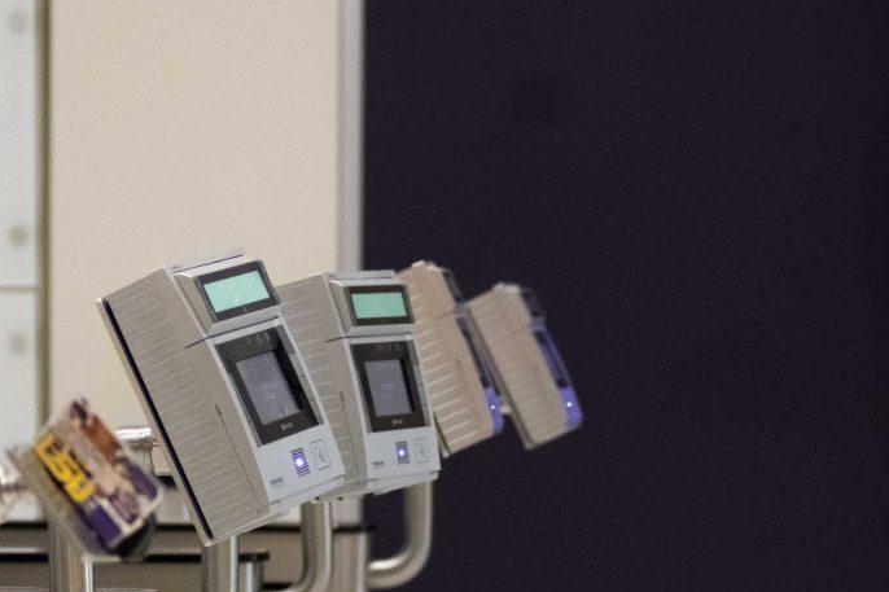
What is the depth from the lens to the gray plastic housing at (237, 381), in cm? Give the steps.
Opposite edges: (166, 268), (279, 518)
Actual span across the line of sight ≈ 30.0 cm
Span in the image = √((279 − 166)² + (518 − 268)²) = 274 px
Focal length ≈ 4120 px
Depth = focal length × actual span ÷ span in the image = 4120 × 30.0 ÷ 274 = 451.1 cm
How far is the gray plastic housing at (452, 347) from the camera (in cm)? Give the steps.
Opposite edges: (427, 261), (475, 445)
Actual span across the line of sight ≈ 31.5 cm
Span in the image = √((475 − 427)² + (445 − 261)²) = 190 px
Depth = focal length × actual span ÷ span in the image = 4120 × 31.5 ÷ 190 = 683.1 cm
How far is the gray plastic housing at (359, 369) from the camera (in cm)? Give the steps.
Opposite edges: (335, 273), (381, 494)
Actual span across the line of sight ≈ 29.8 cm
Span in the image = √((381 − 335)² + (494 − 273)²) = 226 px
Depth = focal length × actual span ÷ span in the image = 4120 × 29.8 ÷ 226 = 543.3 cm
